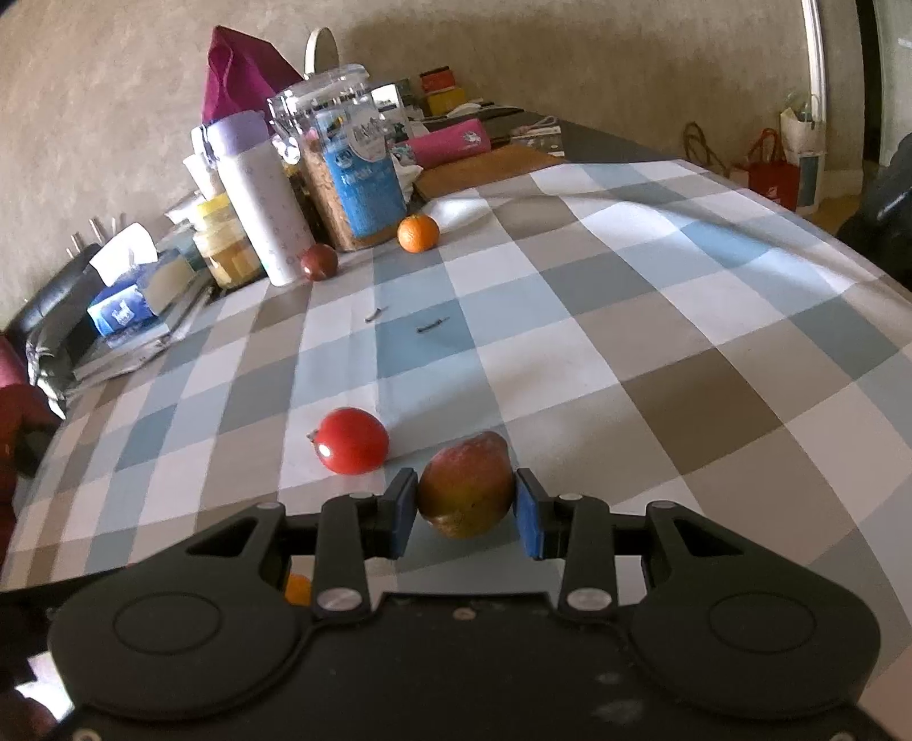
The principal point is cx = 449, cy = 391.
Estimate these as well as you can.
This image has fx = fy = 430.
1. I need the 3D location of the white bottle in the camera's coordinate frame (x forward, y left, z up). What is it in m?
(0.344, 0.210, 0.195)
